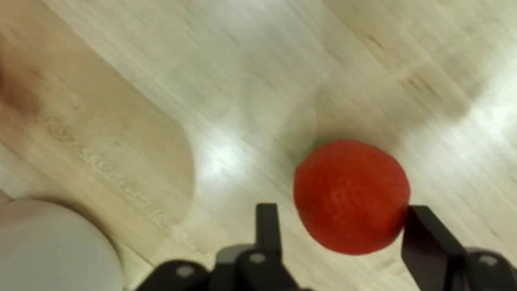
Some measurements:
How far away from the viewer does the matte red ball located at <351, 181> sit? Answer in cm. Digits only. 15.9
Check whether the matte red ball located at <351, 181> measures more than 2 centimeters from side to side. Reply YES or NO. YES
